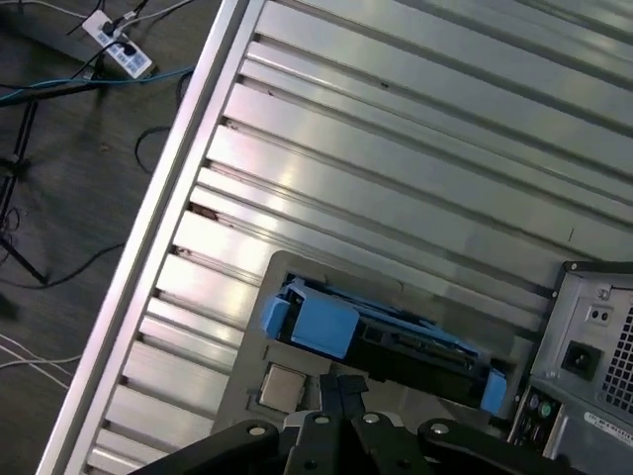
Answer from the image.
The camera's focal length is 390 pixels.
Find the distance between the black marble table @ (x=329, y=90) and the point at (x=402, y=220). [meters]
not in the image
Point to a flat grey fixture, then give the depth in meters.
(x=326, y=272), 0.33m
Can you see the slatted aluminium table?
yes
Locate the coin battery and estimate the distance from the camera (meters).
not found
